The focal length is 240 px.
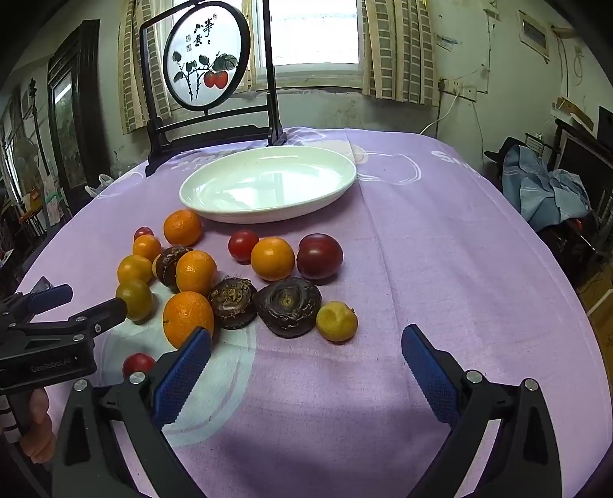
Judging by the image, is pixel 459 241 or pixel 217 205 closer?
pixel 459 241

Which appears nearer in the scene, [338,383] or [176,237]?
[338,383]

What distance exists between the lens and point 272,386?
136 mm

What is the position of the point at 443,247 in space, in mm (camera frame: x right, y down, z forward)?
(144, -15, 220)

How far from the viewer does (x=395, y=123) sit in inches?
37.21

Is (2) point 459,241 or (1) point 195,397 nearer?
(1) point 195,397

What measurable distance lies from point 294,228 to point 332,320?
138mm

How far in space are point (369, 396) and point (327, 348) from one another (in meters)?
0.045

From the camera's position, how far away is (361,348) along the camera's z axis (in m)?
0.154

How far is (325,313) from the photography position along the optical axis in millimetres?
154

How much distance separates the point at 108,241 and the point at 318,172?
14.10 inches

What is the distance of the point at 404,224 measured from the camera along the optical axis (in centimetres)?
25.5

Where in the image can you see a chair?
(567,237)

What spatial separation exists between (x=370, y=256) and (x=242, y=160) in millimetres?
309

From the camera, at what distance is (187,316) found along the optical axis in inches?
5.38

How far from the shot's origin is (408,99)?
0.730 meters

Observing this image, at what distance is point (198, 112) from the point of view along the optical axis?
0.966m

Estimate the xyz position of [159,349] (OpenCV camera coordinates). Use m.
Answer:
(-0.119, 0.071, 0.153)
